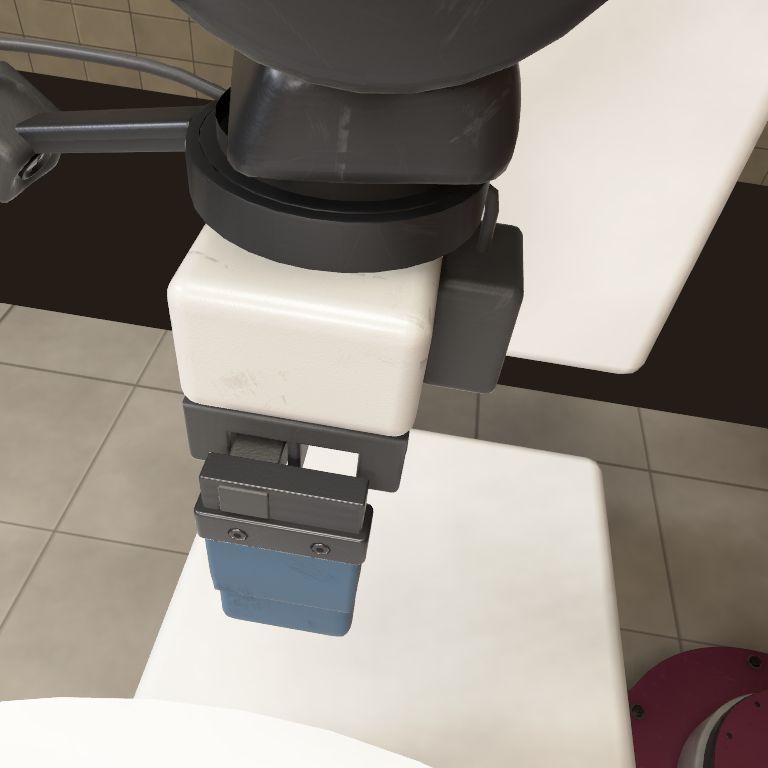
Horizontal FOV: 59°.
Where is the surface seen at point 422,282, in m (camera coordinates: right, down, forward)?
(0.008, -0.021, 0.141)

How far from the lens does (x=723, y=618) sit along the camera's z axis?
1.316 metres

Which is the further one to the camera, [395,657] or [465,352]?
[395,657]

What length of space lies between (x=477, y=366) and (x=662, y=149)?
501 mm

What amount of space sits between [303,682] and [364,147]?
25.82 inches

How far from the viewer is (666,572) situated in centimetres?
137.5

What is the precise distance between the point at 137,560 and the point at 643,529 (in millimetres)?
1024

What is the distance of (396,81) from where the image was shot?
103 millimetres

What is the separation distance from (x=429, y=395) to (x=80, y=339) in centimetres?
86.7

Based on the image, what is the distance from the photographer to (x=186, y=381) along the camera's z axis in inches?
5.88

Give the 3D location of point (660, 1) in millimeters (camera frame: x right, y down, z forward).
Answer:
(206, -285, 509)

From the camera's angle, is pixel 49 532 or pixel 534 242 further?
pixel 49 532

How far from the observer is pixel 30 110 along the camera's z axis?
181mm

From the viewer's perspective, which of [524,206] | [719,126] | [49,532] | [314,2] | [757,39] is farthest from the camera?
[49,532]

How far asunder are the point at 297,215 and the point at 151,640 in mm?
1215

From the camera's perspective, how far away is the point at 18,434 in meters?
1.460

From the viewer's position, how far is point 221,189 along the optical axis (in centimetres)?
13.6

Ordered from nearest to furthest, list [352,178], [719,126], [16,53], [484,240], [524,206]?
[352,178] < [484,240] < [719,126] < [524,206] < [16,53]

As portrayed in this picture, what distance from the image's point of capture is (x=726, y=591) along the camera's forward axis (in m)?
1.358

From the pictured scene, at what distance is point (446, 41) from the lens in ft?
0.326

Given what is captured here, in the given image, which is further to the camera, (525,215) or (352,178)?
(525,215)

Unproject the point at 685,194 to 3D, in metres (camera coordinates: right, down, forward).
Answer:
(0.270, -0.170, 0.611)

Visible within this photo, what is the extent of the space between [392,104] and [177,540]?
1315 mm
